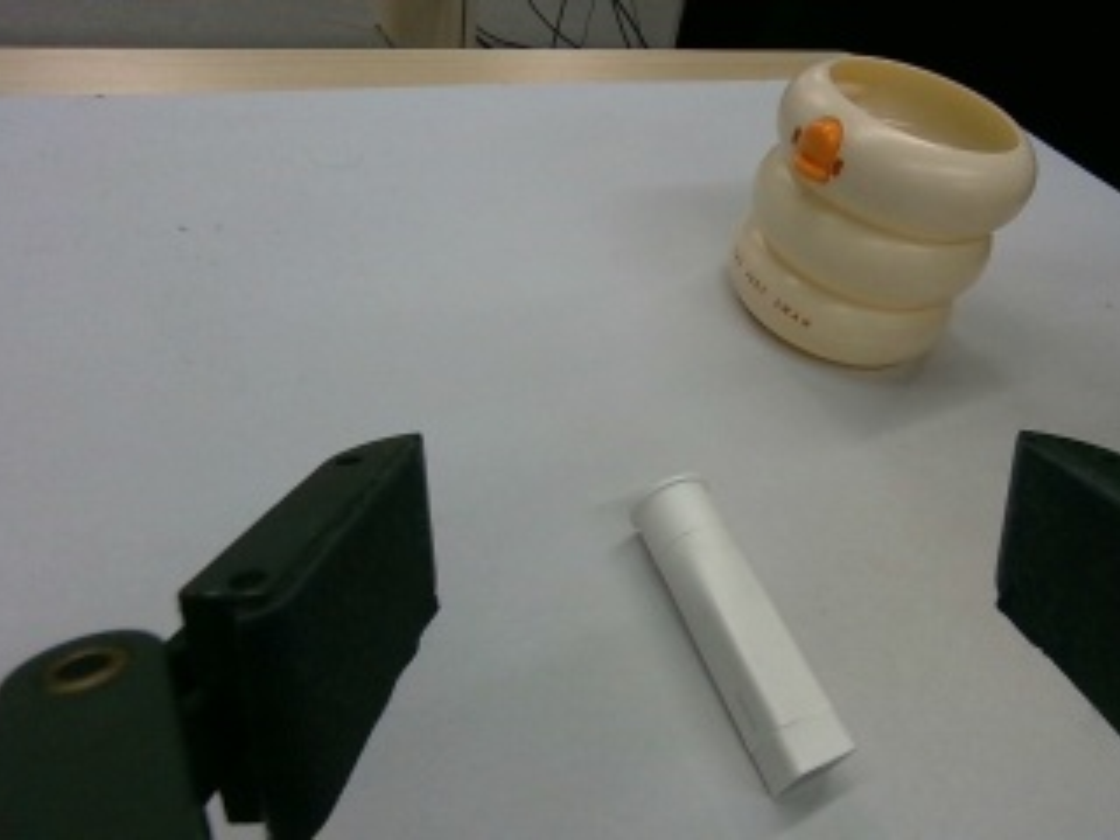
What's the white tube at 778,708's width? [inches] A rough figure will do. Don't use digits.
one inch
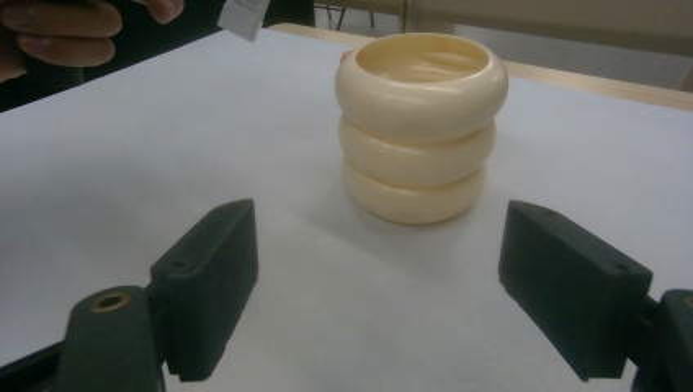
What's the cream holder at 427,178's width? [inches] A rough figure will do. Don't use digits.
four inches
